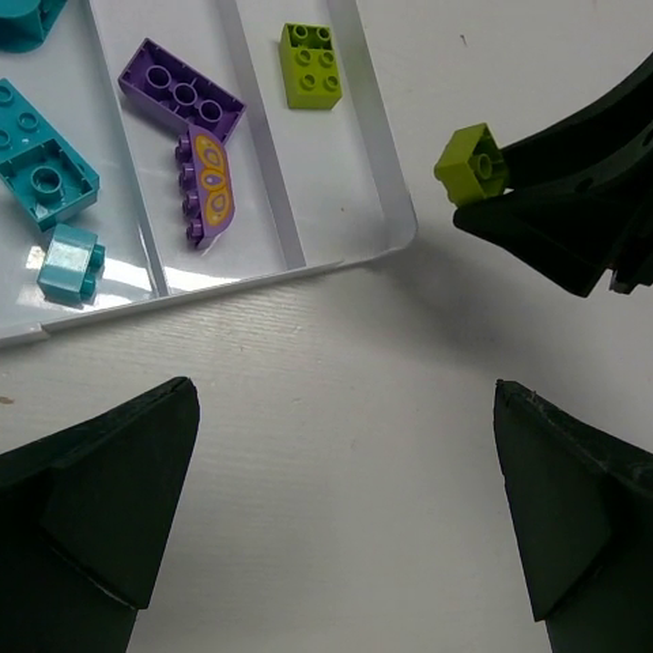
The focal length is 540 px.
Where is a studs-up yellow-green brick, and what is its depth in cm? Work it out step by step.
Location: (310, 71)
Edges: (283, 70), (336, 61)
Size in pixels = √((336 − 283)² + (70 − 61)²) = 54 px
True size ≈ 3.4 cm
Distance from the camera = focal length × true size / size in pixels = 540 × 3.4 / 54 = 34.0 cm
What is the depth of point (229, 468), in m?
0.318
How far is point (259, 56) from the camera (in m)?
0.347
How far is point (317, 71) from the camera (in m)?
0.343
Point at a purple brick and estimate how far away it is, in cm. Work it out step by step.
Location: (174, 95)
Edges: (162, 125), (197, 72)
Size in pixels = √((197 − 162)² + (125 − 72)²) = 64 px
True size ≈ 3.6 cm
Distance from the camera = focal length × true size / size in pixels = 540 × 3.6 / 64 = 30.4 cm
